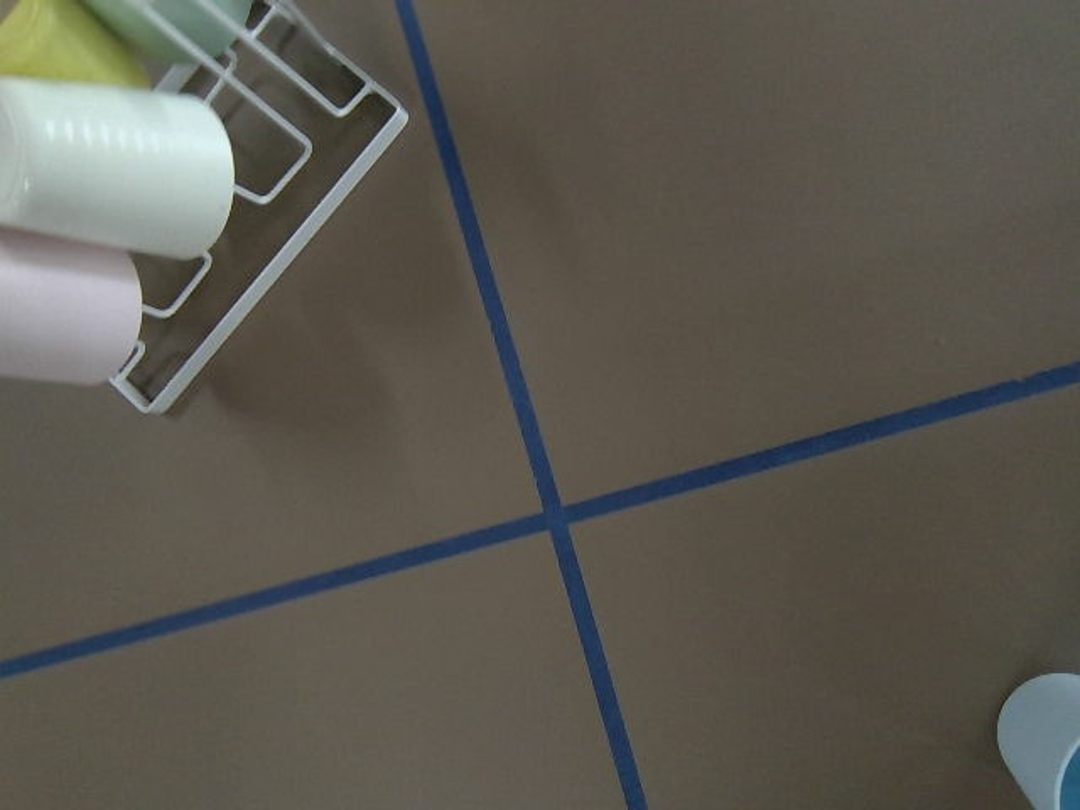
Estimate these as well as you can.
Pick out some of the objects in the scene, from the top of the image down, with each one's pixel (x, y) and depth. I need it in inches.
- yellow cup: [48, 39]; 12.2 in
- white dish rack: [279, 54]; 17.8 in
- white cup: [124, 167]; 12.5 in
- white cup: [70, 311]; 13.3 in
- white cup: [1038, 726]; 13.1 in

